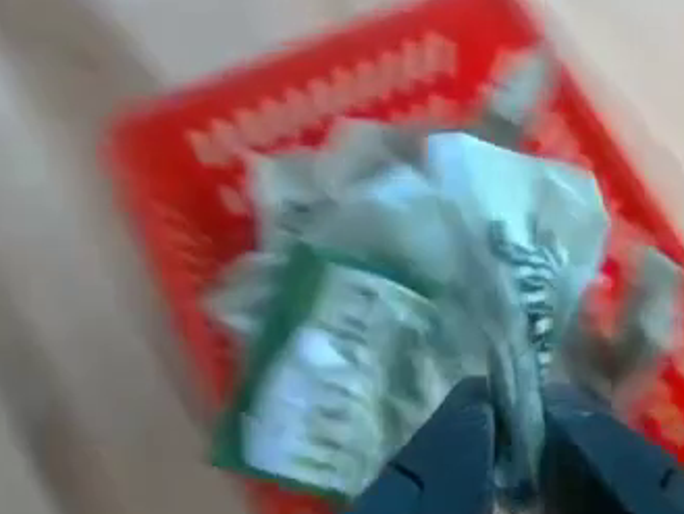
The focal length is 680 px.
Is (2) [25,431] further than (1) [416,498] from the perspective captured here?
Yes

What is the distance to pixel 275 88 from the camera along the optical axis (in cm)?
18.8

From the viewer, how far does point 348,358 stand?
0.472ft

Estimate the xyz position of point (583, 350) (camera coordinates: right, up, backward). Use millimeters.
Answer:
(62, -24, -165)

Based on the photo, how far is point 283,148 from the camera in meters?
0.20

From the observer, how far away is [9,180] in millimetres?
241

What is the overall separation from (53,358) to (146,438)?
0.126 ft

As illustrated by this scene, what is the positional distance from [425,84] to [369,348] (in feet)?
0.30

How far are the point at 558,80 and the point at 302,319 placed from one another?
0.10 metres

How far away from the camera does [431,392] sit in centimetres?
13.6

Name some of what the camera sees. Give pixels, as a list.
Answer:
- packet [512,363]

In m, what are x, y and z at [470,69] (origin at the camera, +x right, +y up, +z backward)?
(0.039, 0.055, -0.199)

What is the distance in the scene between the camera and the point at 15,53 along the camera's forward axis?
0.26m

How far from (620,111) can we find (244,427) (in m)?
0.17

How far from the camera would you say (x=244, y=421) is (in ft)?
0.48

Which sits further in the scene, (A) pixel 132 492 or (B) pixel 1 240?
(B) pixel 1 240

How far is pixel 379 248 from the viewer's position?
15.2cm

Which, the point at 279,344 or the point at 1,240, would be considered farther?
the point at 1,240
